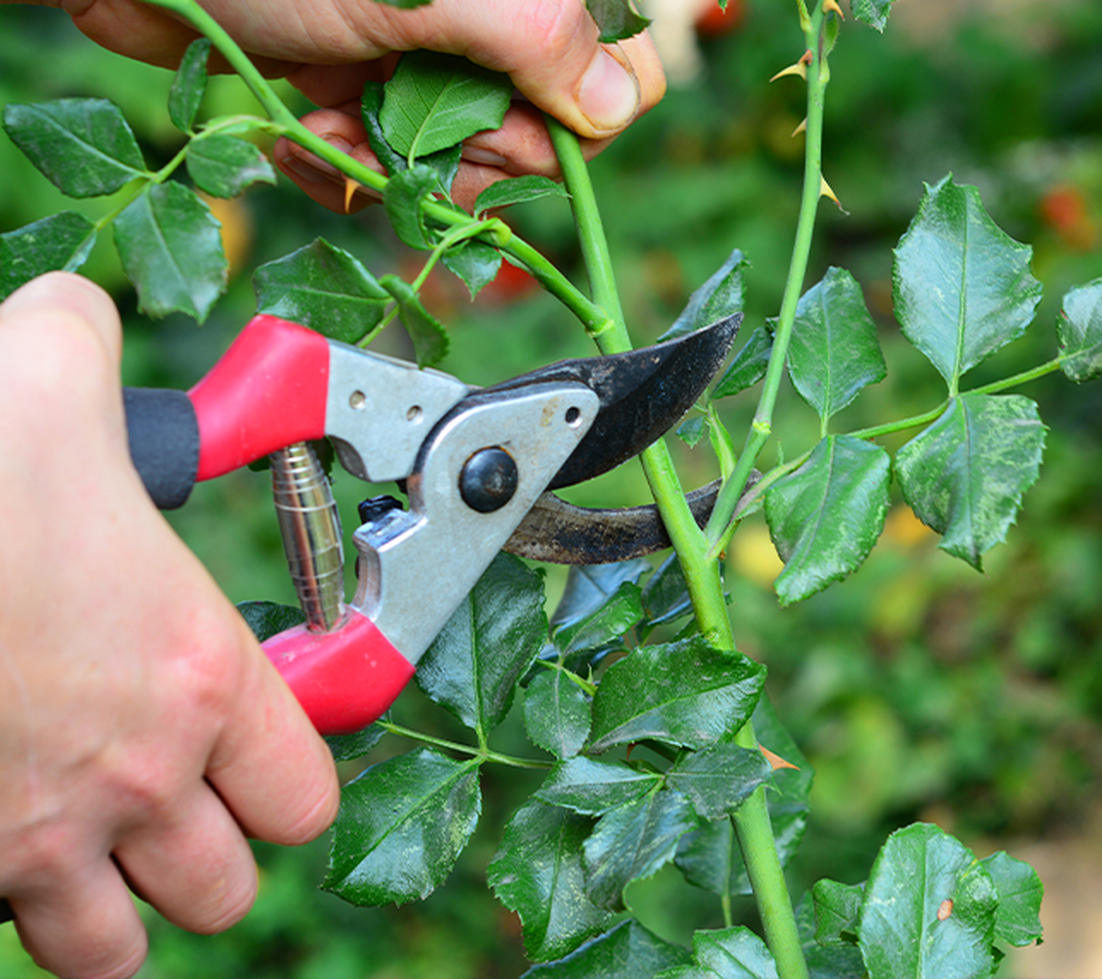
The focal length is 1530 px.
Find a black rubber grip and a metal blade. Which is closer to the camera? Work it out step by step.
Black rubber grip: pixel (163, 443), depth ≈ 23.5 cm
Metal blade: pixel (634, 395), depth ≈ 27.2 cm
Comparison: 23.5 < 27.2
Answer: black rubber grip
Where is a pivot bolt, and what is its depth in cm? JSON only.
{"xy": [489, 480], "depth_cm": 26.1}
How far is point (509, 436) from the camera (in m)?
0.264
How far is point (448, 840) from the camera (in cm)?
26.8
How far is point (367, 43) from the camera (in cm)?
29.9
